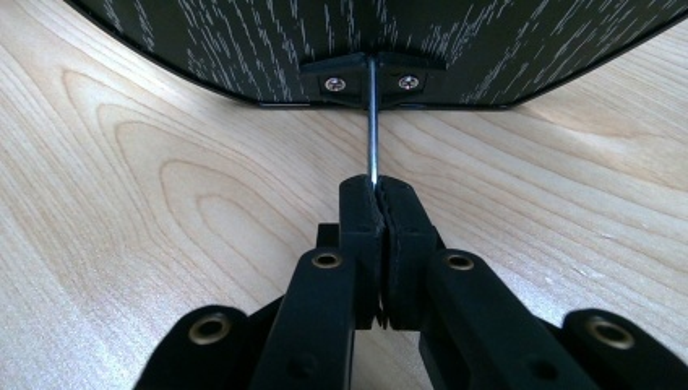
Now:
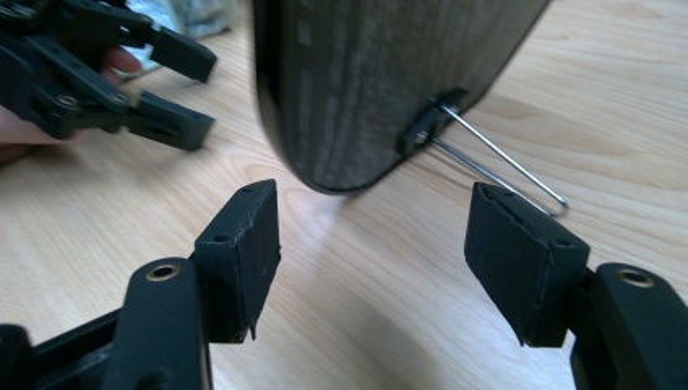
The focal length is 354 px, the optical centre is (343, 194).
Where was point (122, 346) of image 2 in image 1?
on the gripper
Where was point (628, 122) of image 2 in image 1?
[644, 91]
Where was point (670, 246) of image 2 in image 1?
[683, 277]
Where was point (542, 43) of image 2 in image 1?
out of view
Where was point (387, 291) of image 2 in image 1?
hidden
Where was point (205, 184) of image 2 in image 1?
[52, 145]
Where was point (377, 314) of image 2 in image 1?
hidden
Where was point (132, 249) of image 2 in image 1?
out of view
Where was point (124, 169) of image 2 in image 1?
out of view
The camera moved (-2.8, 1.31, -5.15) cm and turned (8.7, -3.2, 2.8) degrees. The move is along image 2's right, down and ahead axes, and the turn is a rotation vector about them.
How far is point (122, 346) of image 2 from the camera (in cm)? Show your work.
Same point in image 1: it moves with the camera, so can't triangulate
Depth by eye ≈ 5.0 cm
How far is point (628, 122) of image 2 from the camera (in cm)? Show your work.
Same point in image 1: (644, 91)
Lens distortion: small
Without the rotation = (644, 91) rotated by (-8.7, 3.2, -2.8) degrees = (664, 129)
Disparity in x = 664 − 628 = 36 px
Pixels from centre = 664 − 343 = 321 px
Depth = (focal length × move right − pixels from centre × move ahead) ÷ disparity = (354 × (-2.8) − 321 × (-5.15)) ÷ 36 = (-991.2 − (-1653.15)) ÷ 36 = 661.95 ÷ 36 = 18.4 cm
